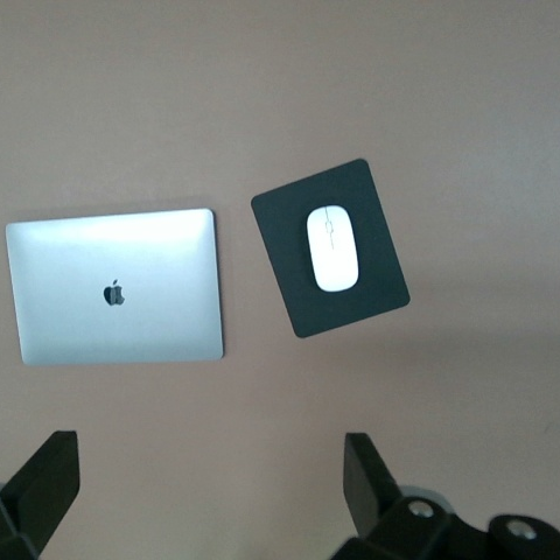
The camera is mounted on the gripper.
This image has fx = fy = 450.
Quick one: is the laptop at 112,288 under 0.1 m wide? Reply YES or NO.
NO.
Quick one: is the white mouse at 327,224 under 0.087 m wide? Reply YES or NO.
YES.
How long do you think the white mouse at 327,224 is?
11.2 cm.
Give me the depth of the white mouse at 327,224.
58.3 cm.
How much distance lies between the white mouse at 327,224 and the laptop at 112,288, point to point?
31.1 cm.
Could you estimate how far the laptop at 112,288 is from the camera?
64.4 cm.
